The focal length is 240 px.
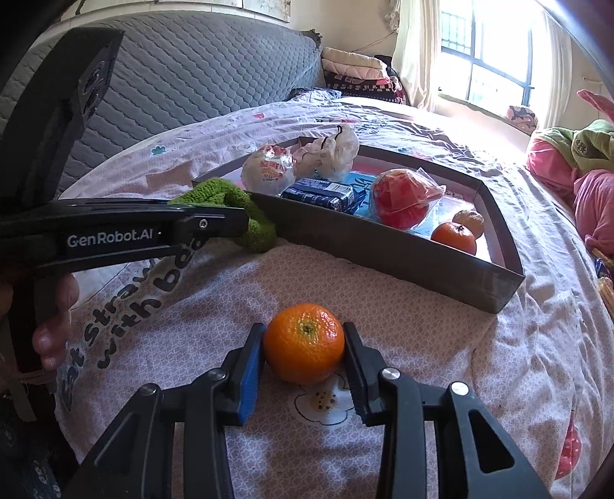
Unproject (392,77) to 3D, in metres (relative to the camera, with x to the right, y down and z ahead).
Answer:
(0.756, -1.654, 1.435)

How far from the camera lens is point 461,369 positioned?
10.4cm

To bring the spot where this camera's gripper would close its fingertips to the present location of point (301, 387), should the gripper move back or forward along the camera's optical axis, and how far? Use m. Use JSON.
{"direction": "back", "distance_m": 0.019}

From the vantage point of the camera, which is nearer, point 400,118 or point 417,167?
point 417,167

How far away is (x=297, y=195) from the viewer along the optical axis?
0.584 ft

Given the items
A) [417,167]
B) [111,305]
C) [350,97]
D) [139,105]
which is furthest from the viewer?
[350,97]

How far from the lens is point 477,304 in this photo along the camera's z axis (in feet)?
0.445

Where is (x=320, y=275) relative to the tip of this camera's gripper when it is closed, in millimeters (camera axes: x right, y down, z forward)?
(9, -32, 28)

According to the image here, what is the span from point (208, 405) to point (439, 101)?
296.9cm

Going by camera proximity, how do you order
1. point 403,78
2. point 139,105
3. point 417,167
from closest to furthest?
point 417,167, point 139,105, point 403,78

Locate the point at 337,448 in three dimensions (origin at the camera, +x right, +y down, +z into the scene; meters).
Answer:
(0.015, 0.083, 0.085)

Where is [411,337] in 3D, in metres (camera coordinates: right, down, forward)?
(0.062, 0.040, 0.123)

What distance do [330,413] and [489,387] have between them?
3.75 inches

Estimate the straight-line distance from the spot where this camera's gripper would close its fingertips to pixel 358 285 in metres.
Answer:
0.047

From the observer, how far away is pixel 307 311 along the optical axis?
10.7cm

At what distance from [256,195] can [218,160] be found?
0.708 ft

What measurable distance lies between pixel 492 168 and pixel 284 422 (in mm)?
594

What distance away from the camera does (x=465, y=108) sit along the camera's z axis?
65.97 inches

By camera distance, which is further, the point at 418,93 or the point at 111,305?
the point at 418,93

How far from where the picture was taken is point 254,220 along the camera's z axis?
16.6cm

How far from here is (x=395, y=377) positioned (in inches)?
2.78

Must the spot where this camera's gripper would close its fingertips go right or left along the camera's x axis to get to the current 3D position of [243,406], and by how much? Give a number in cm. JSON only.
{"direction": "left", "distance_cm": 2.1}

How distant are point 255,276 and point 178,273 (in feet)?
0.211

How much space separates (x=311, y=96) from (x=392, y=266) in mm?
991

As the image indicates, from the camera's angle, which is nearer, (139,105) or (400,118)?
(139,105)

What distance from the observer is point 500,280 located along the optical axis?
11.6 cm

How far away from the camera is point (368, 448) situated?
83 millimetres
